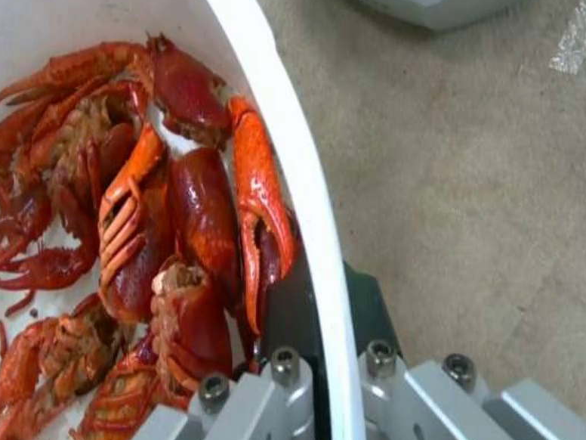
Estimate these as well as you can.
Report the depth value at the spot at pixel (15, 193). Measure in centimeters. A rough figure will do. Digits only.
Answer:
19
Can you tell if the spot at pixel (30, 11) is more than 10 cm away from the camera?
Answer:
yes
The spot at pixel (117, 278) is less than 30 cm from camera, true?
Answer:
yes
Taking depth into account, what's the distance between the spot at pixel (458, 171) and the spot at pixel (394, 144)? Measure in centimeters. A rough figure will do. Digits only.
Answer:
12
